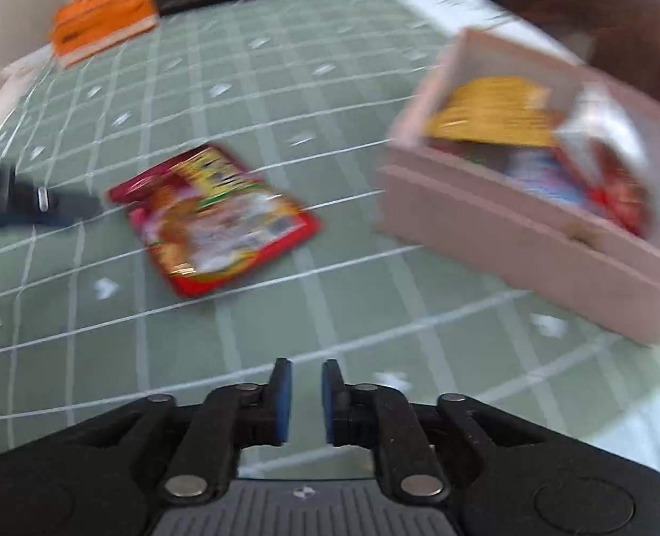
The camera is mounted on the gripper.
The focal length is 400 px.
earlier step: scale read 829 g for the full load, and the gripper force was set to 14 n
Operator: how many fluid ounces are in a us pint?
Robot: there are 16 us fluid ounces in a us pint.
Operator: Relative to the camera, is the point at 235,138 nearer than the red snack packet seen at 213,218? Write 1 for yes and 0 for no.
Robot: 0
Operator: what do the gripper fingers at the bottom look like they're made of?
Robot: they look like they're mostly black plastic, with what seem to be metal screws.
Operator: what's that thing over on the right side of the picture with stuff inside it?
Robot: it's an open pink box holding some colourful packets.
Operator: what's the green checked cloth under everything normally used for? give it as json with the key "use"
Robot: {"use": "covering and protecting a surface such as a table"}
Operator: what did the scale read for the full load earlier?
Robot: the scale read 829 g for the full load.
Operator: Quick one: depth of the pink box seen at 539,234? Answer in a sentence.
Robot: The depth is 17.5 centimeters.
